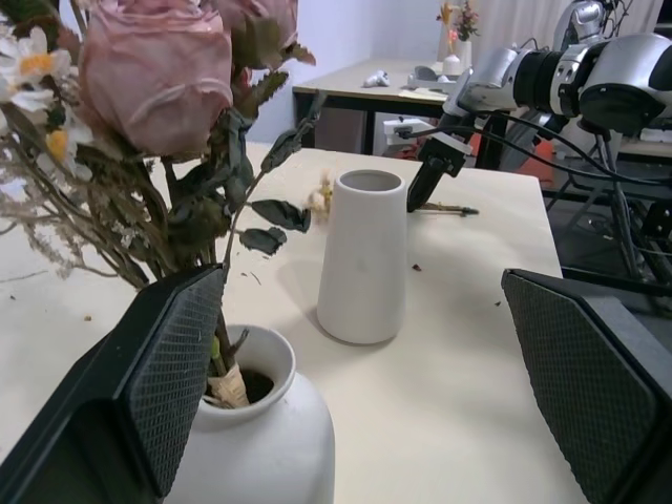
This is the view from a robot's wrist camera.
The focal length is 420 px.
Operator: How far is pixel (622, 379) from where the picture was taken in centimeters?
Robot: about 6.2 cm
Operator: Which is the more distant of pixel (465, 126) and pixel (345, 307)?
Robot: pixel (465, 126)
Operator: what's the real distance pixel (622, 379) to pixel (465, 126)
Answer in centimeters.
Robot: about 49.0 cm
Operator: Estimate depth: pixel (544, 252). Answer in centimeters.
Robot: about 52.9 cm
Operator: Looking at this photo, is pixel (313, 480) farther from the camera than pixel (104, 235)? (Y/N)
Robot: Y
